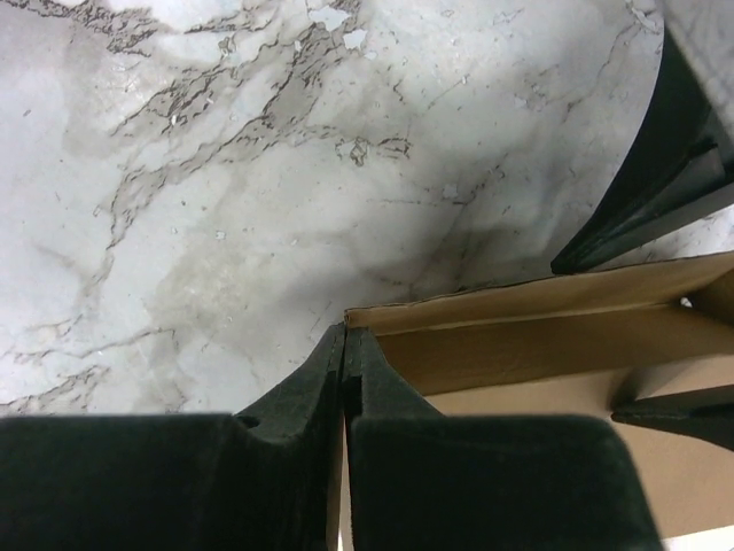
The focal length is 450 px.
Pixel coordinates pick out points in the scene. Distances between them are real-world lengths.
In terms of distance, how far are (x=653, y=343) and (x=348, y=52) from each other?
161 millimetres

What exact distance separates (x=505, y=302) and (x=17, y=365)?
0.194m

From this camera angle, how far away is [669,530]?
19.0cm

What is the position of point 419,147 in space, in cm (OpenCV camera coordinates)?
(2.0, -5.1, 17.7)

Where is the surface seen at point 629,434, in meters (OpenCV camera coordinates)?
(0.097, 0.059, 0.167)

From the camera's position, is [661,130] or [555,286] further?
[555,286]

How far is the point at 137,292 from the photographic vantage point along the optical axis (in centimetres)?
17.6

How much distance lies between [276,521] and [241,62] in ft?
0.501

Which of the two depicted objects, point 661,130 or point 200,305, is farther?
point 200,305

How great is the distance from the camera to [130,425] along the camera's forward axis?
0.034 m

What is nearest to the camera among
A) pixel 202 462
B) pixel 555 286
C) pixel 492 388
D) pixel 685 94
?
pixel 202 462

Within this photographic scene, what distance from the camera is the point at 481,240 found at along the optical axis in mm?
194

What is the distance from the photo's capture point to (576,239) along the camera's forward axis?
16.3 centimetres

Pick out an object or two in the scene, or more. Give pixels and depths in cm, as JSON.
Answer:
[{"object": "thin cardboard wall", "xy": [538, 344], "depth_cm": 17.6}]

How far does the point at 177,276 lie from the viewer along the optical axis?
0.176 meters

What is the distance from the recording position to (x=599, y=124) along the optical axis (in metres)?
0.187

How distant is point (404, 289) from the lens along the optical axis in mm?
195

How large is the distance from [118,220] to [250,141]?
57 millimetres
